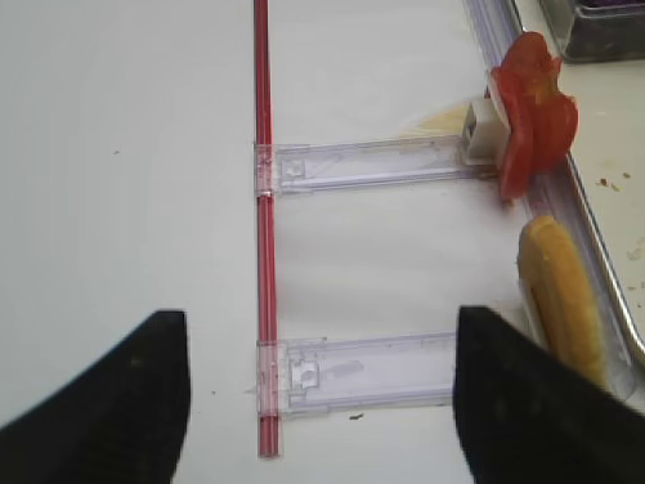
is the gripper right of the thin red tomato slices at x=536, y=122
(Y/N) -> N
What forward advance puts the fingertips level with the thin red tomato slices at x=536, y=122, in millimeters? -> roughly 252 mm
